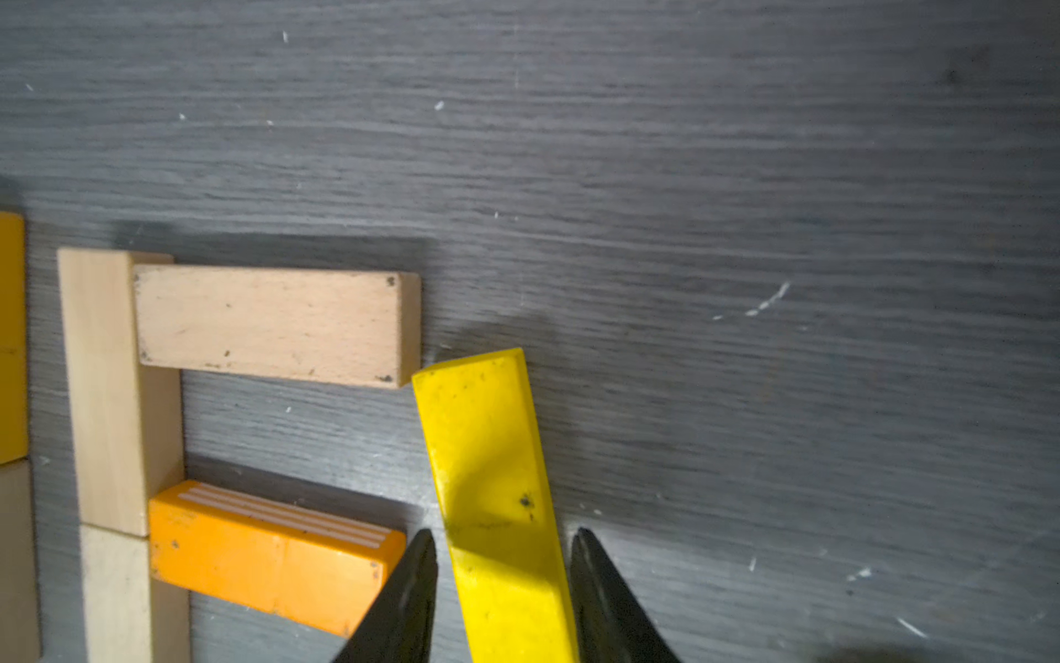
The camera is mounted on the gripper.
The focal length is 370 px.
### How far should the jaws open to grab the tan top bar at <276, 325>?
About 3.0 cm.

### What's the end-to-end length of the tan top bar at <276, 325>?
It's 9.1 cm long.

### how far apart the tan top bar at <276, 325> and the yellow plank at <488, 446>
Straight line: 7.0 cm.

